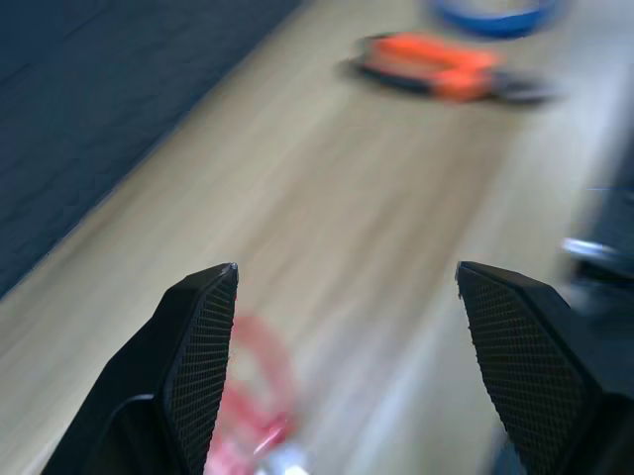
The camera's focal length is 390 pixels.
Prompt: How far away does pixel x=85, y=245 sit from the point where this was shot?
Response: Approximately 0.276 meters

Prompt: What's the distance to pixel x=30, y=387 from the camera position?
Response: Approximately 0.232 meters

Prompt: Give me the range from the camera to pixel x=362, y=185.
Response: Approximately 0.278 meters

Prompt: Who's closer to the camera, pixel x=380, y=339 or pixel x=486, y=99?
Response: Pixel x=380, y=339

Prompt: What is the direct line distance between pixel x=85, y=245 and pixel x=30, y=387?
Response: Approximately 0.096 meters

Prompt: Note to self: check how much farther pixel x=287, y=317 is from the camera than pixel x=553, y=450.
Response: Approximately 0.172 meters

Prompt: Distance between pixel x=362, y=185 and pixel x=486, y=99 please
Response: Approximately 0.129 meters

